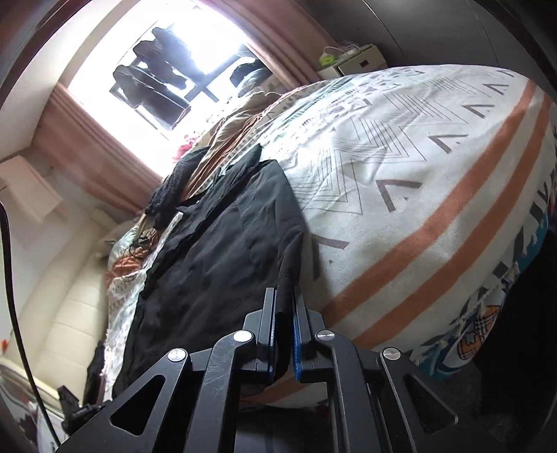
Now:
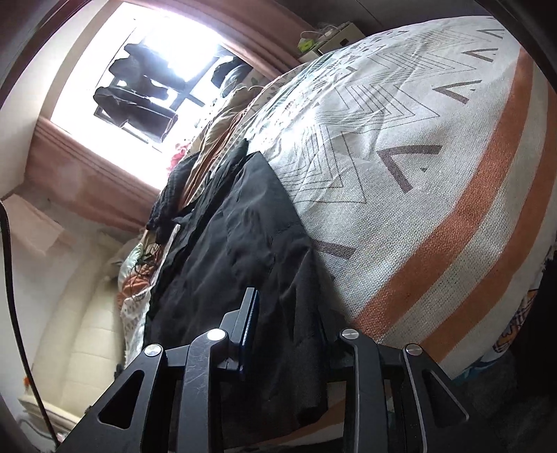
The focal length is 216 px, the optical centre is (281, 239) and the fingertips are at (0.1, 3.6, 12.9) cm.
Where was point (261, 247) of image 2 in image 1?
[274, 238]
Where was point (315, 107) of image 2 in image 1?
[332, 132]
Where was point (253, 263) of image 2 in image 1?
[267, 248]
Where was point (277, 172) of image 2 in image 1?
[292, 182]
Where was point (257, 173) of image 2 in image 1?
[273, 179]
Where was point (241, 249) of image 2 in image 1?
[257, 239]
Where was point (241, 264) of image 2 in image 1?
[256, 249]
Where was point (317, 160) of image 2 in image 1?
[329, 179]
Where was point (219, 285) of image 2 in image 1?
[235, 267]
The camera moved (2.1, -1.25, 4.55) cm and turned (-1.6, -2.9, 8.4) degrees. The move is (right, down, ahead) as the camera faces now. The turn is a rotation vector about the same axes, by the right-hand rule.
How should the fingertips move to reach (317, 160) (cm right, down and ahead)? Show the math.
In image 1: (329, 179)
Lens distortion: small
Corrected for the turn = (329, 179) rotated by (1.6, 2.9, -8.4) degrees = (331, 164)
Shift in x = 331 - 317 = 14 px
Pixels from centre = 331 - 281 = 50 px
Depth = (focal length · move right - pixels from centre · move ahead) / shift = (216 · 2.1 - 50 · 4.55) / 14 = (453.6 - 227.5) / 14 = 226.1 / 14 = 16.1 cm
Right of the camera ≈ 2.9 cm
Down from the camera ≈ -6.2 cm
From the fingertips = (right, down, depth) - fingertips = (2.9, -6.2, 16.1) - (0.1, 3.6, 12.9) = (2.8, -9.8, 3.2) cm
Between the fingers? no
